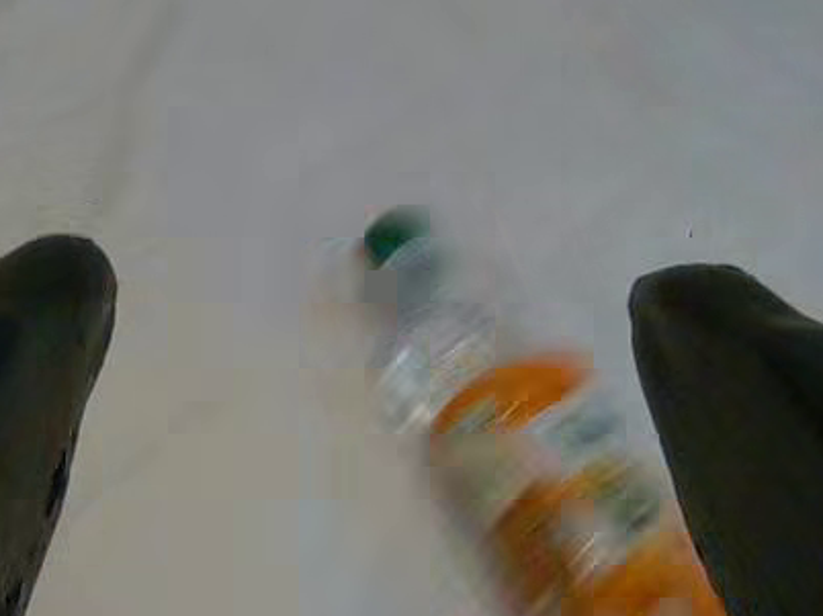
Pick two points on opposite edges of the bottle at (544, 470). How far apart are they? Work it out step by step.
Real size ≈ 5.1 cm
Edges: (464, 522), (618, 424)
Size in the image = √((618 - 464)² + (522 - 424)²) = 183 px
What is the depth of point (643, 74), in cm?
44.6
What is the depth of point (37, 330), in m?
0.079
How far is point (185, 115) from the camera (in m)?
0.415
